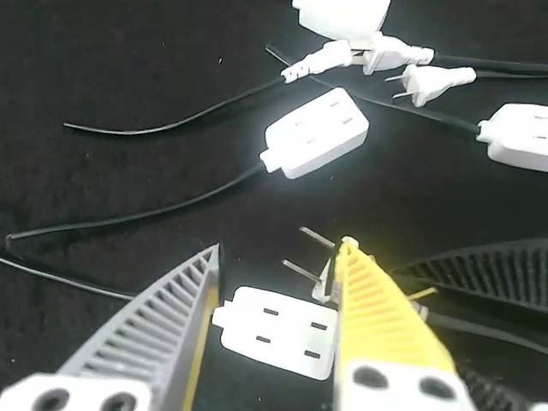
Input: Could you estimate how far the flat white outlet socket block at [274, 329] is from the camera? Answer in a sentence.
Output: The flat white outlet socket block at [274, 329] appears at a camera distance of 16.8 cm.
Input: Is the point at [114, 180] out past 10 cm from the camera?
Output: Yes
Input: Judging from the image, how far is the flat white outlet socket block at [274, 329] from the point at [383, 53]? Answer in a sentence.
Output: The segment joining the flat white outlet socket block at [274, 329] and the point at [383, 53] has a length of 16.2 cm.
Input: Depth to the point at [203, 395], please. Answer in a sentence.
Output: The camera sees the point at [203, 395] at a depth of 17.6 cm.
